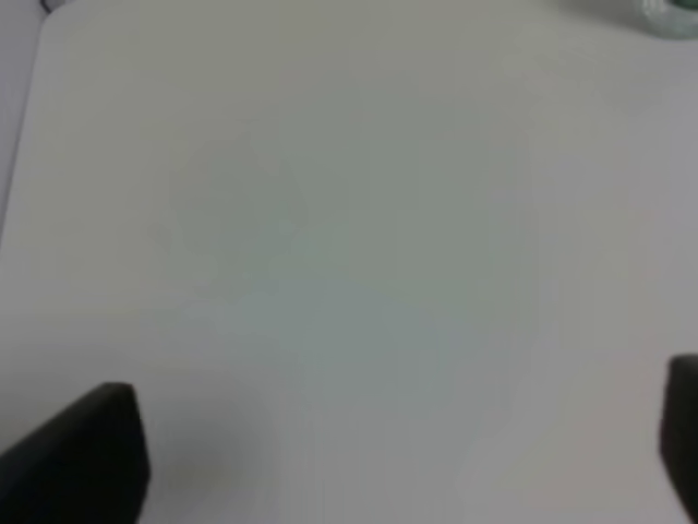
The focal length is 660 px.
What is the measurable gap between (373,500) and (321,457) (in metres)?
0.032

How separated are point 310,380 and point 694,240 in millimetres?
204

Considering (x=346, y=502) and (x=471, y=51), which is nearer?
(x=346, y=502)

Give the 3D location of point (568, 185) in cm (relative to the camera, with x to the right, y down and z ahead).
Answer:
(12.1, -4.0, 36.6)

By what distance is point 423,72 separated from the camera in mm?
436

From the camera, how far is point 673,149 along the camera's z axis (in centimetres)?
36.6

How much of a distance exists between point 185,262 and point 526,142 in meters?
0.211

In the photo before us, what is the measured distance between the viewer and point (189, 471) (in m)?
0.323

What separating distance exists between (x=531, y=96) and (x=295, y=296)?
7.45 inches

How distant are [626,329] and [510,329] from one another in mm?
53

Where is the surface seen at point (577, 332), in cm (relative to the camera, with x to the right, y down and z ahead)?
(11.0, 3.6, 32.1)

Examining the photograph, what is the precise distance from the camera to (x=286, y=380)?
0.338 m

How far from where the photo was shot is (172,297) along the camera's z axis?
379 mm

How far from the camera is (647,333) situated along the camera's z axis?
31.4 cm

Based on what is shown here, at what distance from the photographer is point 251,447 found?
1.059ft

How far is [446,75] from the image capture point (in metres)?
0.430

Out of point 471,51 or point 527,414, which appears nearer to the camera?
point 527,414

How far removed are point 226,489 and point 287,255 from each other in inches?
5.09

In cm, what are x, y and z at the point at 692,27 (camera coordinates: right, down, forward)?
(20.4, -13.7, 39.7)

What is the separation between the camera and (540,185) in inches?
14.58
